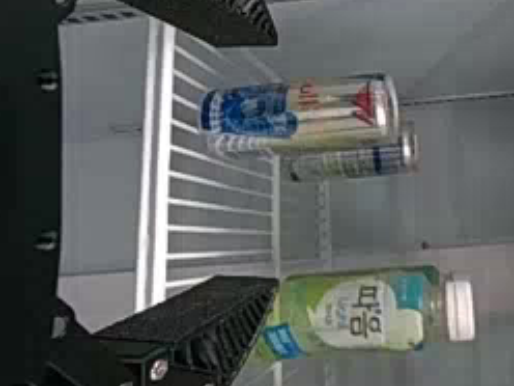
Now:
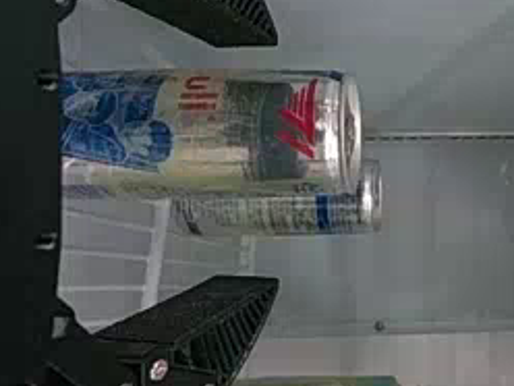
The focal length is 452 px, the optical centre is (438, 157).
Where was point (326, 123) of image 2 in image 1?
[377, 105]
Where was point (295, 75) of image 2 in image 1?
[357, 79]
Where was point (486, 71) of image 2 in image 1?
[483, 51]
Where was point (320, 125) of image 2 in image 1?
[374, 106]
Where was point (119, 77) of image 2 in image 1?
[263, 89]
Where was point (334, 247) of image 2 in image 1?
[388, 184]
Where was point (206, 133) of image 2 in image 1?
[314, 117]
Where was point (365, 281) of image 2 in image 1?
[412, 212]
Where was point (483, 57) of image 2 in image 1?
[479, 42]
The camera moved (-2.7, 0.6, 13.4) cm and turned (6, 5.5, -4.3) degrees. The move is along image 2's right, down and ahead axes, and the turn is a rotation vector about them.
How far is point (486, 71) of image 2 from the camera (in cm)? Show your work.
In image 1: (483, 51)
Lens distortion: small
Corrected for the turn = (483, 51) rotated by (-6, -5.5, 4.3) degrees = (445, 102)
Parallax in x = 445 - 486 = -41 px
Pixels from centre = 445 - 438 = 7 px
Depth = (focal length × move right - pixels from centre × move ahead) / parallax = (452 × (-2.7) - 7 × 13.4) / (-41) = (-1220.4 - 93.8) / (-41) = -1314.2 / (-41) = 32.1 cm
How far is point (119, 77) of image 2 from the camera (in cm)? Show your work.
In image 1: (263, 89)
Lens distortion: small
Corrected for the turn = (263, 89) rotated by (-6, -5.5, 4.3) degrees = (218, 120)
Parallax in x = 218 - 119 = 99 px
Pixels from centre = 218 - 438 = -220 px
Depth = (focal length × move right - pixels from centre × move ahead) / parallax = (452 × (-2.7) - (-220) × 13.4) / 99 = (-1220.4 - (-2948)) / 99 = 1727.6 / 99 = 17.5 cm
